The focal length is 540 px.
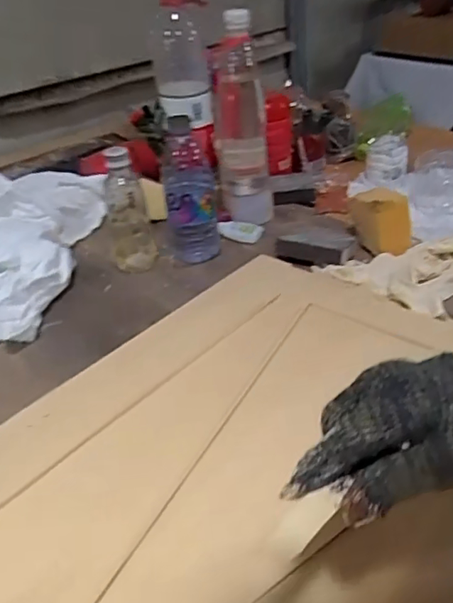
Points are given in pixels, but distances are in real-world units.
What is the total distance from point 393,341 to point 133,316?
33.2 cm

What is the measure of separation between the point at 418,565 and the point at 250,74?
69.4cm

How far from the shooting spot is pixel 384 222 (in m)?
0.730

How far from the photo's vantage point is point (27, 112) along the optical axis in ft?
3.937

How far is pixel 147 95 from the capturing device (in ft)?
4.439

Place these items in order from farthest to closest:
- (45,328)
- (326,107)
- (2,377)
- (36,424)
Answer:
(326,107)
(45,328)
(2,377)
(36,424)

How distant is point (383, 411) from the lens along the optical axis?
0.266 metres

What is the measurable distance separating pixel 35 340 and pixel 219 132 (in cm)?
48.2

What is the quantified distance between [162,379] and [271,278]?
234mm

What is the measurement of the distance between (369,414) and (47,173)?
841mm

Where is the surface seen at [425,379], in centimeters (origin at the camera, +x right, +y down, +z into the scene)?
(10.1, 4.0, 26.6)

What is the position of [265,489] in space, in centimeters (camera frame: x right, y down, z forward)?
(3.3, 15.7, 43.5)

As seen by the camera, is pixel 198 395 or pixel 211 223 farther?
pixel 211 223

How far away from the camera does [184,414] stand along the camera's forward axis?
0.511 m

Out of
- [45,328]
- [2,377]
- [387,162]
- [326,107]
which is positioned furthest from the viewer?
[326,107]

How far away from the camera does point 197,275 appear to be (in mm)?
762

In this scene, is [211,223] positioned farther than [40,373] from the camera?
Yes

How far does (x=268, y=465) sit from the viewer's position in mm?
453

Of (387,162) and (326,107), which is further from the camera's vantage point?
(326,107)

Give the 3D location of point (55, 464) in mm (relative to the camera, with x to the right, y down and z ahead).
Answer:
(-151, 145, 471)

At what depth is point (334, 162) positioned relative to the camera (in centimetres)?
103.4

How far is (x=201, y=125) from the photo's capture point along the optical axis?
0.925 meters
